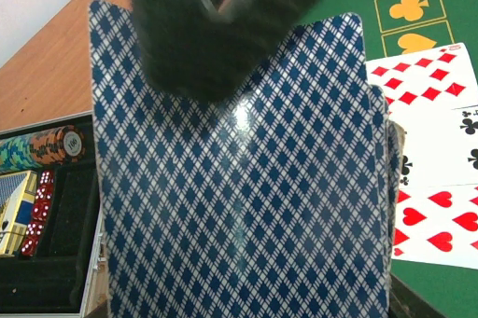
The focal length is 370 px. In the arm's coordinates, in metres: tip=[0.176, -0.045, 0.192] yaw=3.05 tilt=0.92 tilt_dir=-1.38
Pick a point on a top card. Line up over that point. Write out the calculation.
Top card: pixel (435, 78)
Going straight down, the gripper lands at: (262, 284)
Offset right in the image ≈ 0.083 m
Offset up in the image ≈ 0.169 m
Image right, in the arm's axes = (cos(yaw), sin(yaw)) = (cos(3.05), sin(3.05)) = (-0.996, 0.091)
Image up, in the arm's axes = (-sin(yaw), cos(yaw)) = (-0.091, -0.996)
Move = offset right × image right + offset up × image up = 0.083 × (-0.996, 0.091) + 0.169 × (-0.091, -0.996) = (-0.098, -0.161) m
New position = tip + move = (0.176, -0.045) + (-0.098, -0.161) = (0.078, -0.206) m
Distance to move = √((-0.098)² + (-0.161)²) = 0.188 m
Lined up already (within 0.02 m)? 0.188 ≥ 0.02, so no
